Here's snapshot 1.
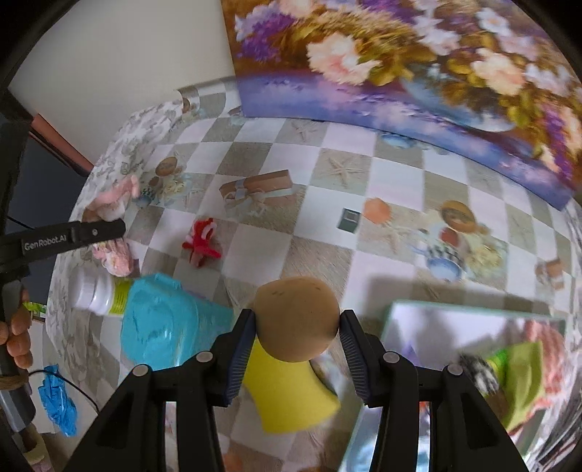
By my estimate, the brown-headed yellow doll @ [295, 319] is 109 millimetres from the camera.
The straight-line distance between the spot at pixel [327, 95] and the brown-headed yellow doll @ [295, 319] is 276 millimetres.
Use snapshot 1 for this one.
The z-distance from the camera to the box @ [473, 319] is 171 millimetres.
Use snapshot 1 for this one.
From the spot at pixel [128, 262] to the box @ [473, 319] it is 339 millimetres.
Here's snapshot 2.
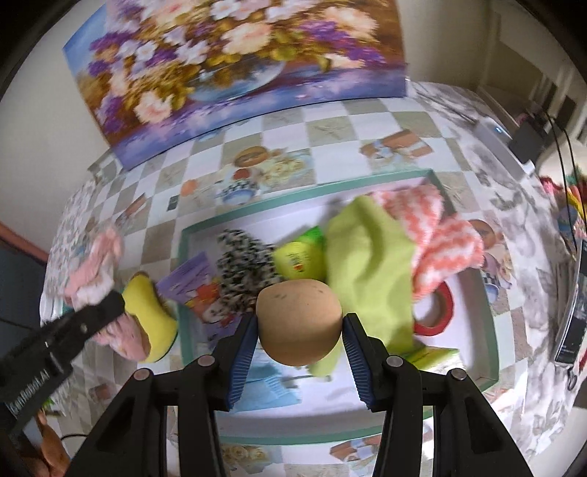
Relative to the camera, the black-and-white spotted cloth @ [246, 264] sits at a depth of 168 millimetres.
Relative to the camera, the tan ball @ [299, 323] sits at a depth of 109 millimetres.
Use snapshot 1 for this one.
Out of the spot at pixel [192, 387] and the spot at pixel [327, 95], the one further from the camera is the spot at pixel [327, 95].
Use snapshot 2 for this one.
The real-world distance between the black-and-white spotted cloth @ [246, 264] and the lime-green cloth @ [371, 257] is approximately 94 millimetres.
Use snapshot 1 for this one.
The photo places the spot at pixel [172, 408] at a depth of 200 millimetres.
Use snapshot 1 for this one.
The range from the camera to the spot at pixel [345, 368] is 189 millimetres.
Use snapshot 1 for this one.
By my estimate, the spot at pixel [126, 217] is 297 millimetres from the camera.
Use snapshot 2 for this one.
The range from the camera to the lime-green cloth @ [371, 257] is 162 millimetres.
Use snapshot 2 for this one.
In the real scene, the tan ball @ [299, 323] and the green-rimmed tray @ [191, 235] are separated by 191 millimetres, point to point.
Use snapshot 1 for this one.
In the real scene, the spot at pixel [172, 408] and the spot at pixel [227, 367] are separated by 235 millimetres, point to point.
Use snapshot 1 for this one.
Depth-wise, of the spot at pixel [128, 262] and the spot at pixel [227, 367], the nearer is the spot at pixel [227, 367].
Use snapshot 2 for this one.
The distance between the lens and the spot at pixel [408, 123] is 257 millimetres.
